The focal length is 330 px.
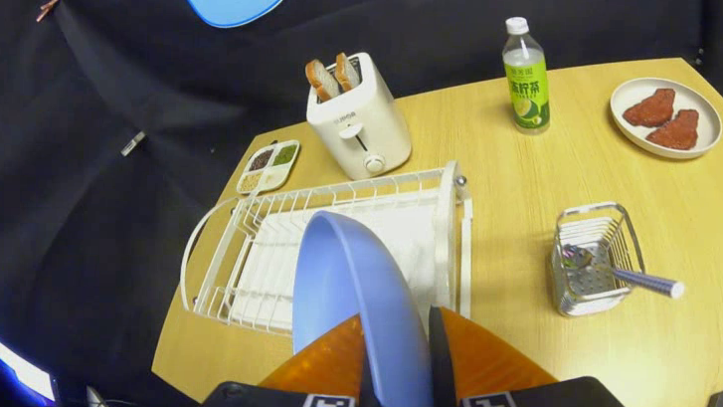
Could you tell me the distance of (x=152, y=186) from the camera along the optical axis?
0.92 metres

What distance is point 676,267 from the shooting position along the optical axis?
0.800 feet

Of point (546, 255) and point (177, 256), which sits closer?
point (546, 255)

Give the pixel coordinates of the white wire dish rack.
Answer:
[233, 247]

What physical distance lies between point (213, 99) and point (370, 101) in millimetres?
604

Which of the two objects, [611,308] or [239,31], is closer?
[611,308]

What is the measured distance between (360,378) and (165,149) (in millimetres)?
1103

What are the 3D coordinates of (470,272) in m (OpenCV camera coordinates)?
(0.137, 0.103, 0.393)

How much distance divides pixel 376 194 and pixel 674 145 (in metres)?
0.48

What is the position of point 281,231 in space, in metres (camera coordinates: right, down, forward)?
(-0.141, 0.057, 0.562)

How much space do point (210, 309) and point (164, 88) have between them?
2.404 feet

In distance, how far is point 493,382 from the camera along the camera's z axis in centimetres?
7.8

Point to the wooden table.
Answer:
[721, 228]

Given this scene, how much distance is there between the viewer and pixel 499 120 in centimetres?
52.5

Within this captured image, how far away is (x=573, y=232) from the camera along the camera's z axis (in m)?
0.32

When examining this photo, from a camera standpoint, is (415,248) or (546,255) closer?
(546,255)

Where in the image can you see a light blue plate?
(352,287)

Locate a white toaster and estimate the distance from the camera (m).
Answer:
(359, 117), 0.462 m

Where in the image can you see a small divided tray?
(269, 167)

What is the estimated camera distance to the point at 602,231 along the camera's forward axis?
0.989 ft

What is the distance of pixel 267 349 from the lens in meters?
0.44

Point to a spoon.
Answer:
(624, 277)

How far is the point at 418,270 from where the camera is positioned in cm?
40.6
